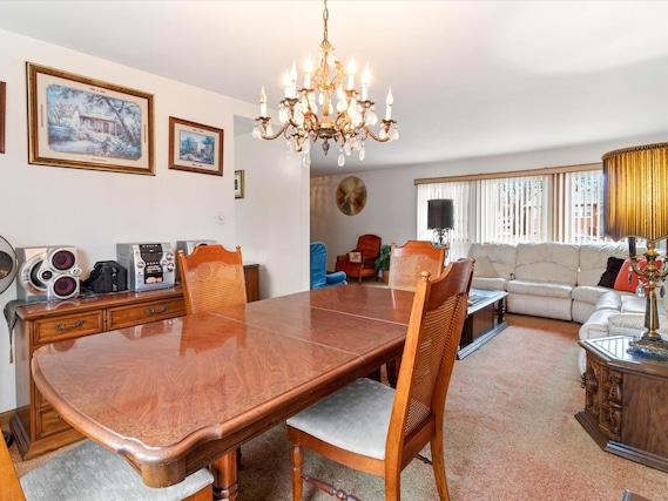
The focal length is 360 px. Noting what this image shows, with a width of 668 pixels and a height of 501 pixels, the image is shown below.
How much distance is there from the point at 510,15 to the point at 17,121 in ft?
9.47

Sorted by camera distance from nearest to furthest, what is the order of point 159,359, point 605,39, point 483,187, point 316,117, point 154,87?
point 159,359 < point 316,117 < point 605,39 < point 154,87 < point 483,187

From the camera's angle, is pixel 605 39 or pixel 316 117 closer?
pixel 316 117

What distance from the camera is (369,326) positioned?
4.90 ft

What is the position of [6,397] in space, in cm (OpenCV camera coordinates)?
(-191, 86, 208)

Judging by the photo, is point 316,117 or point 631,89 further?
point 631,89

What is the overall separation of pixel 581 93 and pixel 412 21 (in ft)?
6.65

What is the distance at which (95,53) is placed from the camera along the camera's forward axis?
2.36m

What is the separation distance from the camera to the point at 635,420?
179 cm

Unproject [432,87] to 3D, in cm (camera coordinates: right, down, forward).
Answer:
(81, -134, 301)

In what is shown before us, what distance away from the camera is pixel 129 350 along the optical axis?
46.9 inches

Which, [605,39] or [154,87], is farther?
[154,87]

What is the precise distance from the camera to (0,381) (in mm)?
2060

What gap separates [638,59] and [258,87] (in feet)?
8.95

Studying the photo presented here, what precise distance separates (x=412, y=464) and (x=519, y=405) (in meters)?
1.00

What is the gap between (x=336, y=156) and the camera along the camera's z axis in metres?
6.01

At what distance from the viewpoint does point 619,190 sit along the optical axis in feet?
5.56

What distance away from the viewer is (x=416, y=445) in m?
1.25

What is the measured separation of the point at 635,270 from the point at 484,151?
13.9 feet

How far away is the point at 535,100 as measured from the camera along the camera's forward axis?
3.34 meters

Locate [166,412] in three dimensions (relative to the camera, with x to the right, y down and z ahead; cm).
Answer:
(-37, 36, 80)

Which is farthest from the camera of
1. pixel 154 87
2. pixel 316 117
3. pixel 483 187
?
pixel 483 187

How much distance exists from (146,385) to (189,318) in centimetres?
68
